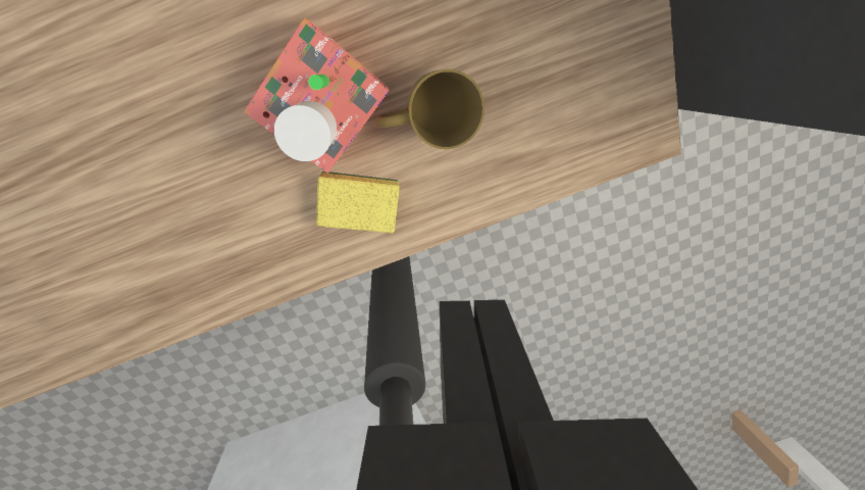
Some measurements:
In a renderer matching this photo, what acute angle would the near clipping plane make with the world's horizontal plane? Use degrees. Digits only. 25
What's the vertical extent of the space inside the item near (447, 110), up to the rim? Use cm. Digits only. 7.0
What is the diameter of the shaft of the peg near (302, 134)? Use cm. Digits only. 4.6
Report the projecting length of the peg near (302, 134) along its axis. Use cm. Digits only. 4.8
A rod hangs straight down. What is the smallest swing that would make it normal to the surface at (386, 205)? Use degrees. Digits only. 0
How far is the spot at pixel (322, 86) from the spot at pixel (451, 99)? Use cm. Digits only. 15.6
